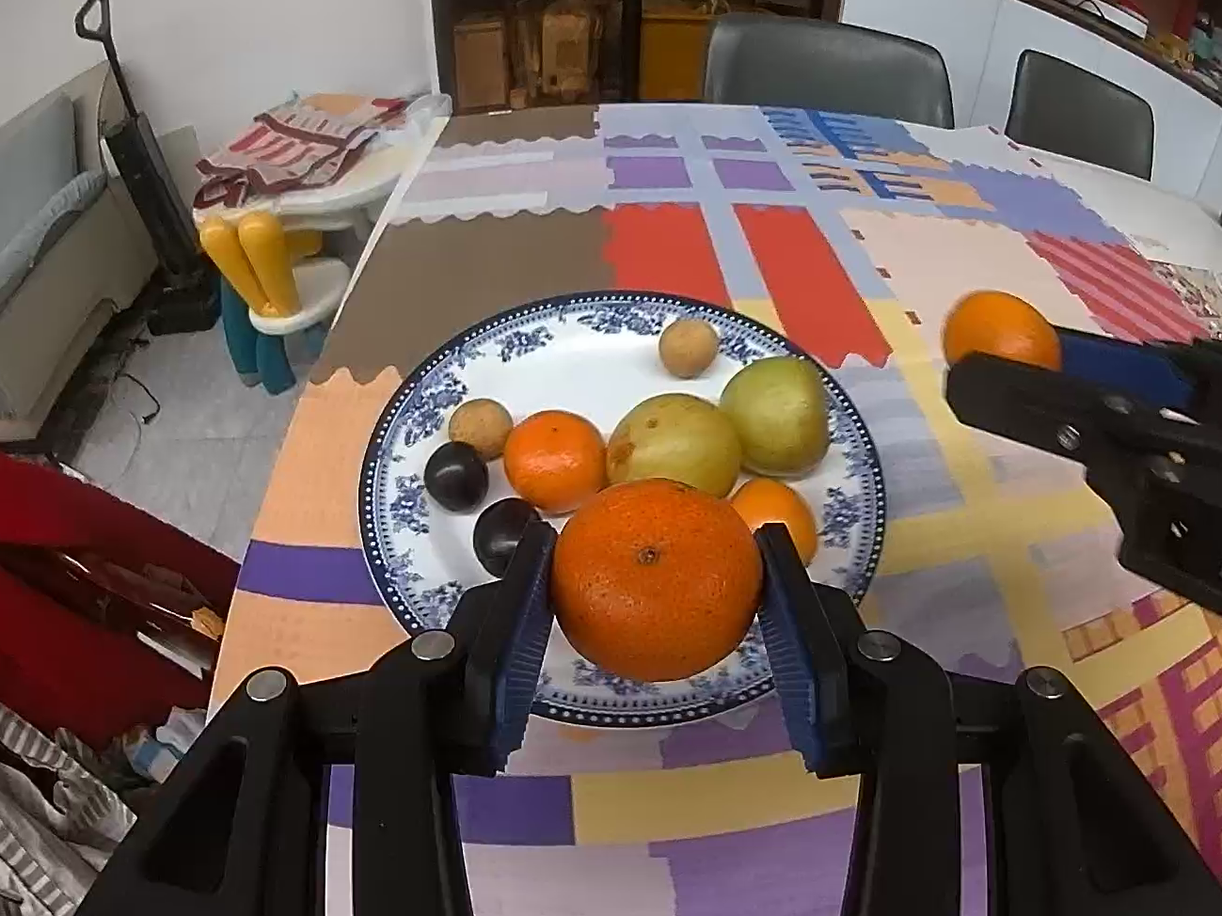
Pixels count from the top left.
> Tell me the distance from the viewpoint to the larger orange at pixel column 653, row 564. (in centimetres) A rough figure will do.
Around 9 cm
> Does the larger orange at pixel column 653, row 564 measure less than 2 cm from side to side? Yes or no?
No
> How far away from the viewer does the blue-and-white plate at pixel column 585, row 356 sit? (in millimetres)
Around 285 mm
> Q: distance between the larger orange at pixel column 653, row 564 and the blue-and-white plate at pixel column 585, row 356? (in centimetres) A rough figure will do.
Around 20 cm
